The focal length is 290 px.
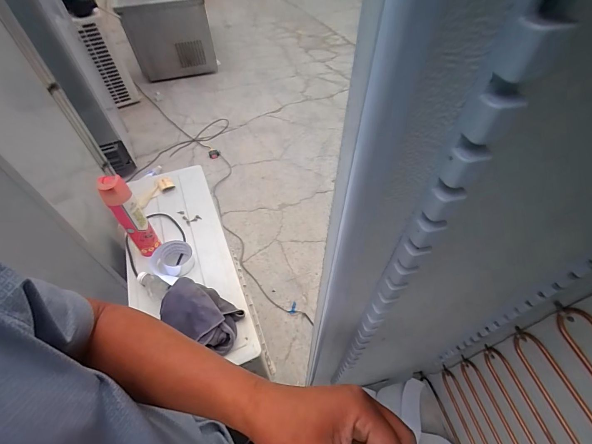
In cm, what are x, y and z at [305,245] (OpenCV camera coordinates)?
(5.8, 14.5, 180.8)

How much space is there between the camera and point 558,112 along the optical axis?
0.849 feet

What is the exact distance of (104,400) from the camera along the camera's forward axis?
258mm

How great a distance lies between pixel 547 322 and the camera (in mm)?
521

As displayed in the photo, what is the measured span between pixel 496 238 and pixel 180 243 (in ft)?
2.580

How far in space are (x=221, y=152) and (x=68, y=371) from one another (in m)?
2.443

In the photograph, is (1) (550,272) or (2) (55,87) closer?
(1) (550,272)

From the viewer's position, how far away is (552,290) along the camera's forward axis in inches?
17.36

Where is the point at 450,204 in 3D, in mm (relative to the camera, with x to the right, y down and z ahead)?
(101, -12, 187)

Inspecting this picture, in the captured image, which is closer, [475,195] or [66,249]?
[475,195]

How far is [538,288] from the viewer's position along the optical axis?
44.5 centimetres

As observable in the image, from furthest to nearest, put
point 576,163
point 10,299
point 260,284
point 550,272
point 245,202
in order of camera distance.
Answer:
point 245,202
point 260,284
point 550,272
point 576,163
point 10,299

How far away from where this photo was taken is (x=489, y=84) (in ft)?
0.451

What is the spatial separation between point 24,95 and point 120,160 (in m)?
1.382

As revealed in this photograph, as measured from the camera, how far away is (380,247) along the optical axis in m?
0.261

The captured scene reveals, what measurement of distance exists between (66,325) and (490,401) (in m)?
0.898

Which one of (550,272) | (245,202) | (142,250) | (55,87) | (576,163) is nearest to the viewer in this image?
(576,163)

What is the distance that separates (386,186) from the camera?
19.7 cm

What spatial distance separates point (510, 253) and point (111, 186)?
817mm

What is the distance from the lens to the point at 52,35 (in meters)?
1.657

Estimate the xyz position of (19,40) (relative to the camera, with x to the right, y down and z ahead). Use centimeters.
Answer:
(-85.3, -56.0, 88.3)

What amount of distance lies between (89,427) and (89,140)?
4.176ft

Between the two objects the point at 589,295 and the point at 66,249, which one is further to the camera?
the point at 66,249
